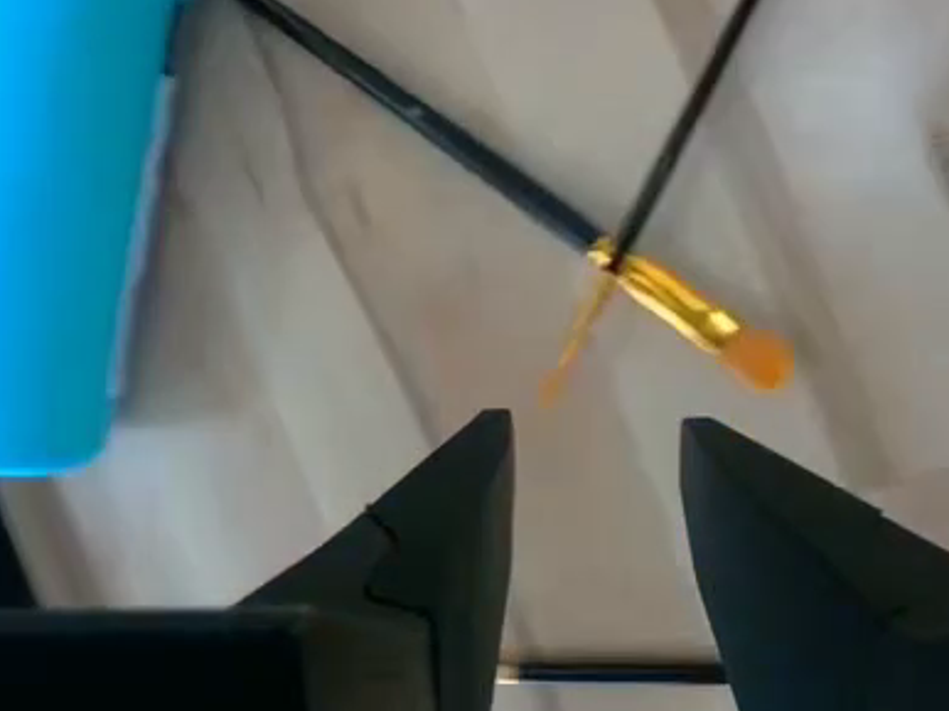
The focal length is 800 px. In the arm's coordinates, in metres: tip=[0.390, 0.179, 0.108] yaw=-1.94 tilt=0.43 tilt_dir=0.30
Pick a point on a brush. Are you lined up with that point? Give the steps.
Brush: at (679, 313)
Spot straight below the gripper: (670, 380)
Error right in the image ≈ 0.002 m
Error up in the image ≈ 0.016 m
Image right, in the arm's axes = (cos(yaw), sin(yaw)) = (cos(-1.94), sin(-1.94)) = (-0.361, -0.933)
Image up, in the arm's axes = (-sin(yaw), cos(yaw)) = (0.933, -0.361)
Move = error right × image right + error up × image up = 0.002 × (-0.361, -0.933) + 0.016 × (0.933, -0.361) = (0.014, -0.008) m
New position = tip + move = (0.390, 0.179) + (0.014, -0.008) = (0.404, 0.171) m
Length of the move = √(0.014² + (-0.008)²) = 0.016 m
Lined up (within 0.02 m)? 0.016 < 0.02, so yes
